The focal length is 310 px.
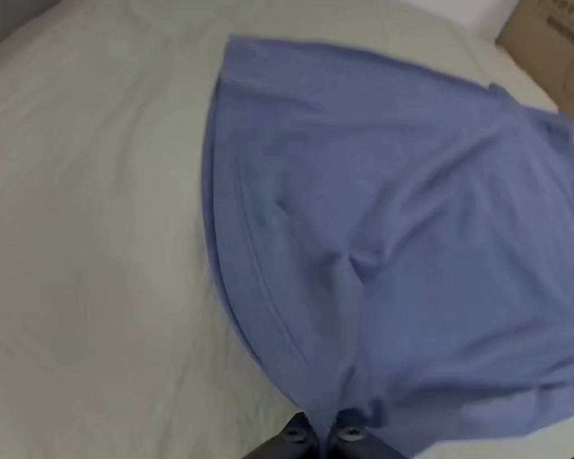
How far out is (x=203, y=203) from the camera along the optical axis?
0.688 ft

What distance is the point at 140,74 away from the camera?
0.303 meters

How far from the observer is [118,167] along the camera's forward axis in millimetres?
222

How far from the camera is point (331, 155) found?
24.2 cm

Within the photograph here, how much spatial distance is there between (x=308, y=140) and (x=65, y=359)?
231mm

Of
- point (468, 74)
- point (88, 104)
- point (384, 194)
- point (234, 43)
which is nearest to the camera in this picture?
point (384, 194)

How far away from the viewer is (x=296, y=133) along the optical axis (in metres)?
0.257

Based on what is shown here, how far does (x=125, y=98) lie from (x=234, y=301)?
0.794 feet

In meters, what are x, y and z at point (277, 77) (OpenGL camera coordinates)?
(-0.013, 0.167, -0.320)

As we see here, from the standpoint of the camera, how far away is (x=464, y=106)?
1.135 ft

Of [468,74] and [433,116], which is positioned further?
[468,74]

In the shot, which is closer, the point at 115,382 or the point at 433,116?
the point at 115,382

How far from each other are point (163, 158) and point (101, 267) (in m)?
0.097

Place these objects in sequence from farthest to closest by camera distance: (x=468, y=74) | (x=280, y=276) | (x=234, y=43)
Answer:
(x=468, y=74) > (x=234, y=43) > (x=280, y=276)

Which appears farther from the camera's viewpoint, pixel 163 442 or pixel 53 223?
pixel 53 223

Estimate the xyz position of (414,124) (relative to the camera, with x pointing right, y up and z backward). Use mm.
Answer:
(125, 111, -291)

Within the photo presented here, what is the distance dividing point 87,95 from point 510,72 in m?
0.920

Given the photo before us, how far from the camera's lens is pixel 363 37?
46.0 centimetres

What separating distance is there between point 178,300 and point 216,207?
0.067 meters

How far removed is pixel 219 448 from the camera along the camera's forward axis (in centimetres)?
12.7

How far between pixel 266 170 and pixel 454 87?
0.349 meters

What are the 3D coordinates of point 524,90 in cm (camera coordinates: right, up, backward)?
(55.1, 37.1, -57.0)

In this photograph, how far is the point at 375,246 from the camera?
191 mm
